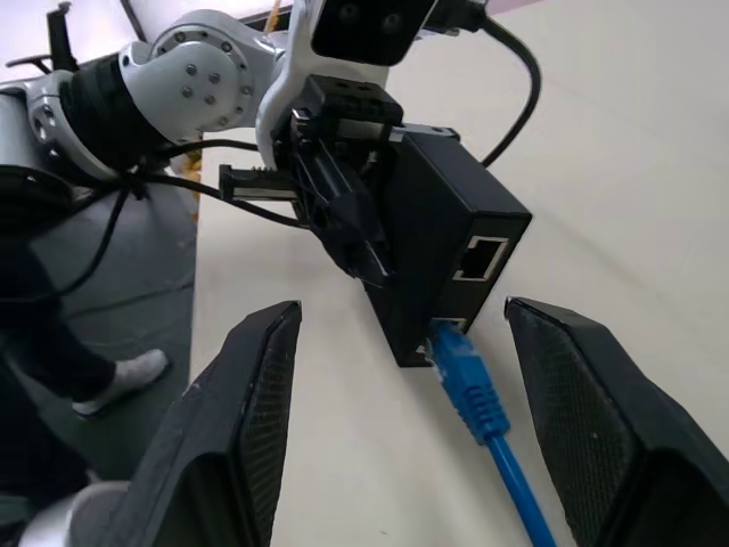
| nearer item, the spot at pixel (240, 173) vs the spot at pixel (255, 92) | The spot at pixel (240, 173). |
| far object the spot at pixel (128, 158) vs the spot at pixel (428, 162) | The spot at pixel (128, 158). |
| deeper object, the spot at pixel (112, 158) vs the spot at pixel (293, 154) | The spot at pixel (112, 158). |
